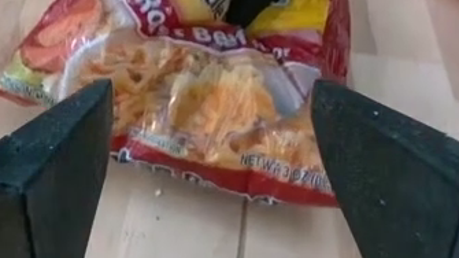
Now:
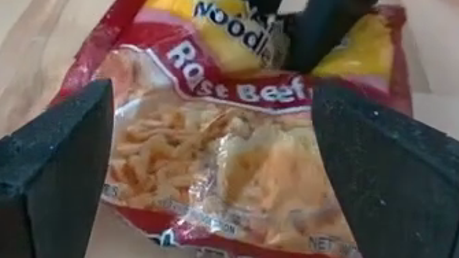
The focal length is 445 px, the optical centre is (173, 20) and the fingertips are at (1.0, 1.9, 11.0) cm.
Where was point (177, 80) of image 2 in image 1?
[140, 22]
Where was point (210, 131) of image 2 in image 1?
[167, 67]
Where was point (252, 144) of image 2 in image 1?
[201, 80]
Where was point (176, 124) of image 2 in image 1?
[137, 59]
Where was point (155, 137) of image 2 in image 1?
[119, 72]
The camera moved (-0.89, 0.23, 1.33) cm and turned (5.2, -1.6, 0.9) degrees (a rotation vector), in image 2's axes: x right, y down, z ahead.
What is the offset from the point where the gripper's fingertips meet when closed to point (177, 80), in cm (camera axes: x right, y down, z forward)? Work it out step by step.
In image 1: (140, 22)
Lens distortion: small
Without the rotation = (140, 22) rotated by (-5.2, 1.6, -0.9) degrees = (153, 63)
Disparity in x = 153 - 177 = -24 px
Pixels from centre = 153 - 173 = -20 px
Depth = (focal length · move right - pixels from centre · move ahead) / disparity = (445 · (-0.89) - (-20) · 1.33) / (-24) = (-396.05 - (-26.6)) / (-24) = -369.45 / (-24) = 15.4 cm
Right of the camera = (x - centre x) · depth / focal length = (177 - 173) · 15.4 / 445 = 0.1 cm
Down from the camera = (y - centre y) · depth / focal length = (80 - 20) · 15.4 / 445 = 2.1 cm
Offset = (right, down, depth) - fingertips = (0.1, 2.1, 15.4) - (1.0, 1.9, 11.0) = (-0.9, 0.2, 4.4) cm
If I closed now, would that point be between the fingertips? no
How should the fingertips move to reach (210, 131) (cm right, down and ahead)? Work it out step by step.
In image 1: (167, 67)
Lens distortion: small
Without the rotation = (167, 67) rotated by (-5.2, 1.6, -0.9) degrees = (181, 108)
Disparity in x = 181 - 210 = -29 px
Pixels from centre = 181 - 173 = 8 px
Depth = (focal length · move right - pixels from centre · move ahead) / disparity = (445 · (-0.89) - 8 · 1.33) / (-29) = (-396.05 - 10.64) / (-29) = -406.69 / (-29) = 14.0 cm
Right of the camera = (x - centre x) · depth / focal length = (210 - 173) · 14.0 / 445 = 1.2 cm
Down from the camera = (y - centre y) · depth / focal length = (131 - 20) · 14.0 / 445 = 3.5 cm
Offset = (right, down, depth) - fingertips = (1.2, 3.5, 14.0) - (1.0, 1.9, 11.0) = (0.2, 1.6, 3.0) cm
If I closed now, would that point be between the fingertips? no
